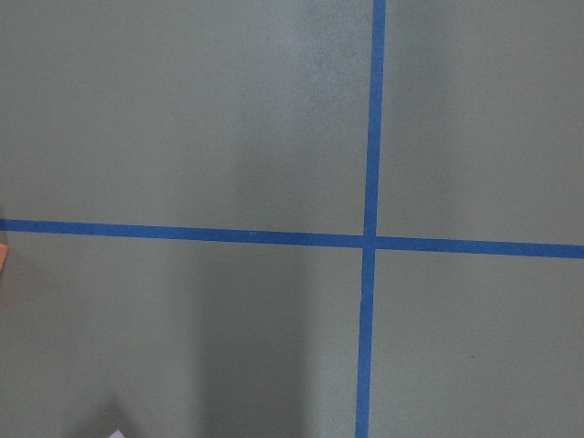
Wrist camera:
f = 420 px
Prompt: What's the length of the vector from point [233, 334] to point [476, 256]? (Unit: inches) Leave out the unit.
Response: 8.2

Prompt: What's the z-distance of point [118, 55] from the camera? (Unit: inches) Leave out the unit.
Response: 14.9

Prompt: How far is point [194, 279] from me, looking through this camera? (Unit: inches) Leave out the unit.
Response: 14.0

